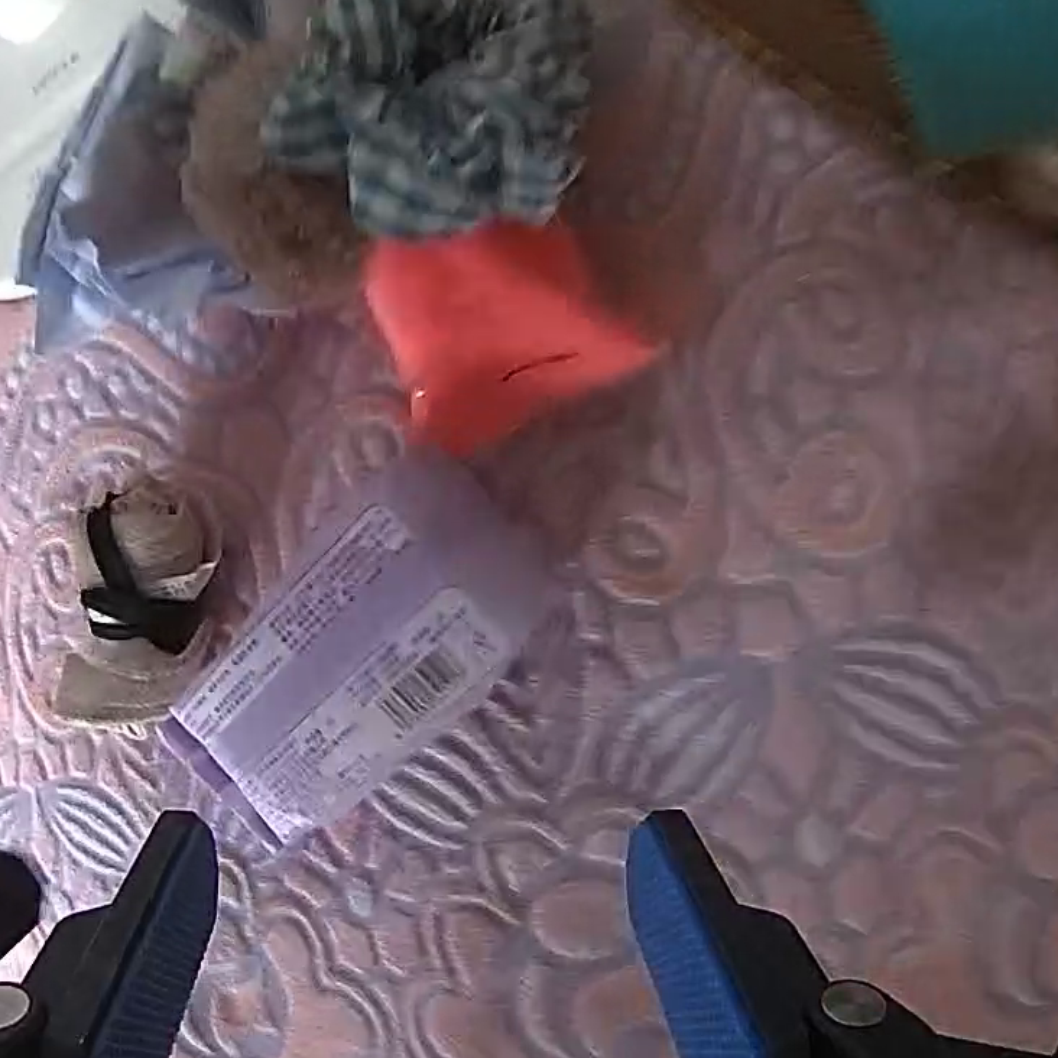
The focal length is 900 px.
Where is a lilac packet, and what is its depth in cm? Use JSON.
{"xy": [360, 649], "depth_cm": 16.5}
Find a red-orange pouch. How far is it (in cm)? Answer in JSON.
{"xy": [500, 328], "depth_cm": 15.7}
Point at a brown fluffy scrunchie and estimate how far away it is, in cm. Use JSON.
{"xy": [252, 200], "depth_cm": 14.3}
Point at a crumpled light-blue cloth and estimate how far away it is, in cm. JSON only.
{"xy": [103, 216], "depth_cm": 16.5}
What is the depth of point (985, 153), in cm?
10.4
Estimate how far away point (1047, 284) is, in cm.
12.7
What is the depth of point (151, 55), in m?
0.162
